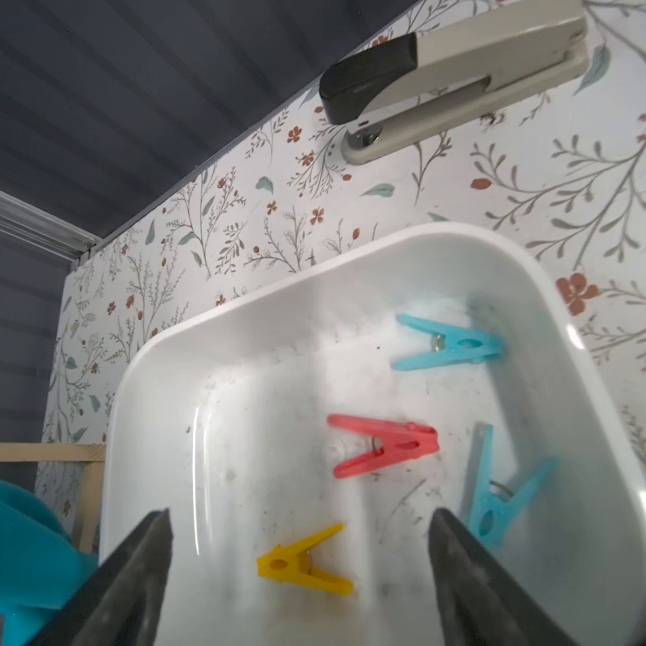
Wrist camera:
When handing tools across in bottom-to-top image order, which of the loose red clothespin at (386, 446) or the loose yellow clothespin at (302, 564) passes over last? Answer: the loose red clothespin
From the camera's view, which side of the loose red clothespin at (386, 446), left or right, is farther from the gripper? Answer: right
